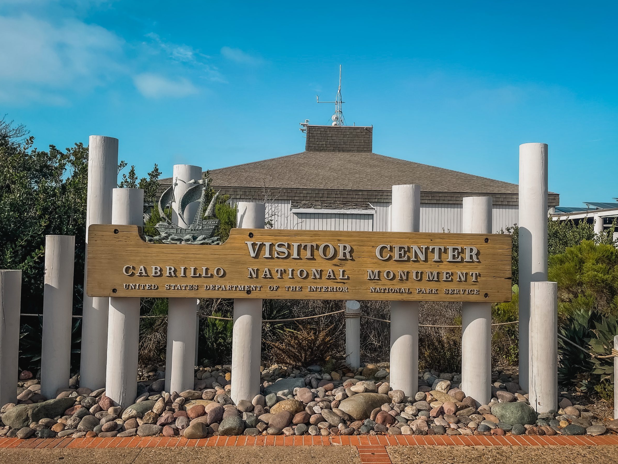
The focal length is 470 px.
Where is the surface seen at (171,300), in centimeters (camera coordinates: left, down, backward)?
(168, 84, -577)

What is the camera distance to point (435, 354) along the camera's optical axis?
7.18m

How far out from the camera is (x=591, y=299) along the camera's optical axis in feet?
27.4

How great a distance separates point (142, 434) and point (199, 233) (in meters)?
2.26

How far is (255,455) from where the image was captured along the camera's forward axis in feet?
14.6

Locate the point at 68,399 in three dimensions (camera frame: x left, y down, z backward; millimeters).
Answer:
(2787, 1936, -5490)

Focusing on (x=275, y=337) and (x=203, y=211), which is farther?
(x=275, y=337)

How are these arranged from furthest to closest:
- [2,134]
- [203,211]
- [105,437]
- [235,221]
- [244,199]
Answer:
[2,134] > [244,199] > [235,221] > [203,211] > [105,437]

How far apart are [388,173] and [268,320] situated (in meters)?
10.5

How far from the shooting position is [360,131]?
20425 millimetres

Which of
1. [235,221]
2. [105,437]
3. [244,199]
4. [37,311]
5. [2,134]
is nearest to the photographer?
[105,437]

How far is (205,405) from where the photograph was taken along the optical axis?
5.47 metres

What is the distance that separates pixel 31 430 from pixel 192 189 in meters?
3.10

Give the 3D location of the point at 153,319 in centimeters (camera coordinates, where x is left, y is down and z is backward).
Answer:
(260, 146, -789)

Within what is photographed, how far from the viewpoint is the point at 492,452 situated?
454 cm

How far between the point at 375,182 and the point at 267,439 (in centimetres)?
1109

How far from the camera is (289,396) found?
584cm

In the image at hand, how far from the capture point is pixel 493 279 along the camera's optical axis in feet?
18.5

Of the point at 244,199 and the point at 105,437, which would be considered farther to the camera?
the point at 244,199

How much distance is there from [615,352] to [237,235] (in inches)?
178

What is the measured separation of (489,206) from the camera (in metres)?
5.88

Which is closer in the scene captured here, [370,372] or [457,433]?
[457,433]

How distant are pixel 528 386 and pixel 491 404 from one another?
54cm
